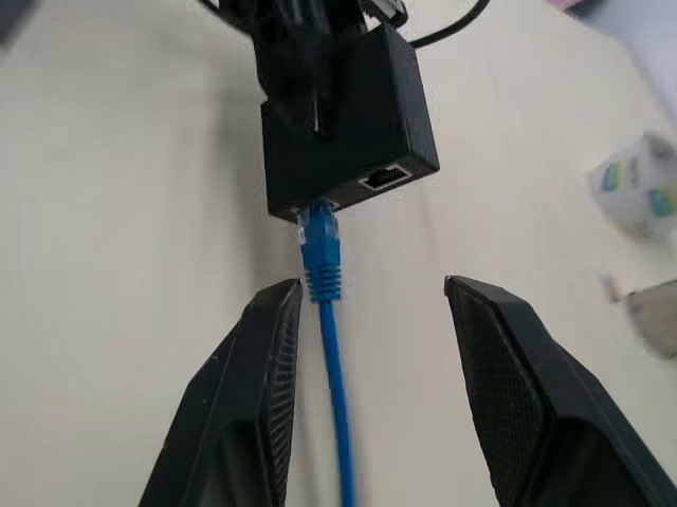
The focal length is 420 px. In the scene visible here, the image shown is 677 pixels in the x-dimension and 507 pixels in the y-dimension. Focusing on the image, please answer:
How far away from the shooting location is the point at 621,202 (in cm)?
38.8

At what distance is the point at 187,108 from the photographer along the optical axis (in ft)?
0.686

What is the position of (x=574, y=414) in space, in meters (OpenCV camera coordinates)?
(0.034, 0.023, 0.058)

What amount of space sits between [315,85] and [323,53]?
0.043 feet

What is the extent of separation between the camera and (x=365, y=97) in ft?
0.451

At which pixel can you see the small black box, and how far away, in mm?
(345, 121), 140 mm

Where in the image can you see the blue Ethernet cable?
(329, 348)

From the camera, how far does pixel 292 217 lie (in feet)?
0.526

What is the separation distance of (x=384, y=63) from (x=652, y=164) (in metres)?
0.352

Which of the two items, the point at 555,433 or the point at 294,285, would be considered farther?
the point at 294,285

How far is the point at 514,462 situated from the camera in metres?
0.066

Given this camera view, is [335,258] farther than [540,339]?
Yes

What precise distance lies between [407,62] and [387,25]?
0.014 metres

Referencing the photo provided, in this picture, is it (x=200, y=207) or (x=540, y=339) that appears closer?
(x=540, y=339)

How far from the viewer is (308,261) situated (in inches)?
5.84

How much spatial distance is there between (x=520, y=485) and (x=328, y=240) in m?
0.098

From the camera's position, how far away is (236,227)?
7.68 inches

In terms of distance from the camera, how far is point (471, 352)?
3.38 inches

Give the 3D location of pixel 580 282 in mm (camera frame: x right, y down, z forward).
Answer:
(200, 24, 335)
